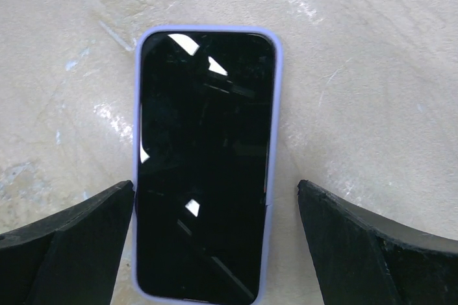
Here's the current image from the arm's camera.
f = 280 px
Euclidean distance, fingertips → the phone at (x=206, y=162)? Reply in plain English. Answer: The separation between the fingertips and the phone at (x=206, y=162) measures 2.2cm.
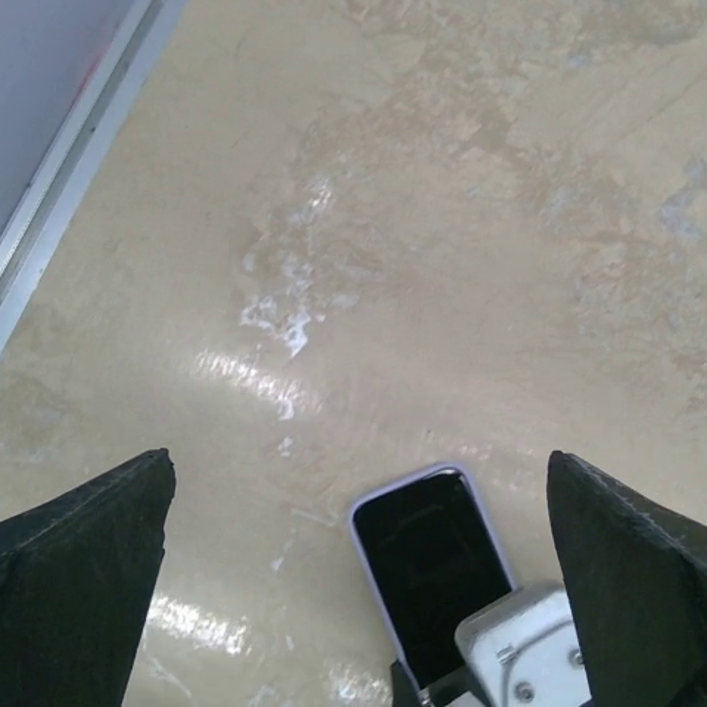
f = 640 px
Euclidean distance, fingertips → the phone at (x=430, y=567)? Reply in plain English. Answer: The separation between the fingertips and the phone at (x=430, y=567) measures 22.6cm.
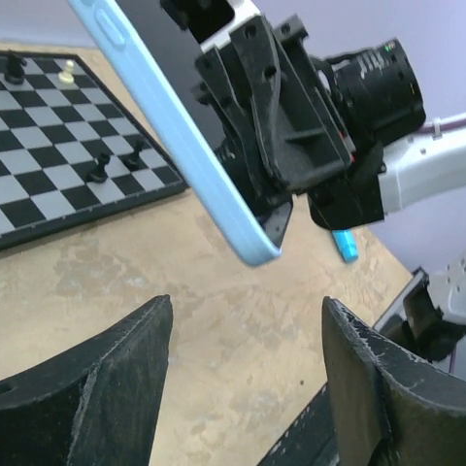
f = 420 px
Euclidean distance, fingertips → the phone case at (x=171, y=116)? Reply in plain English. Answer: The separation between the fingertips and the phone case at (x=171, y=116) measures 6.8cm.
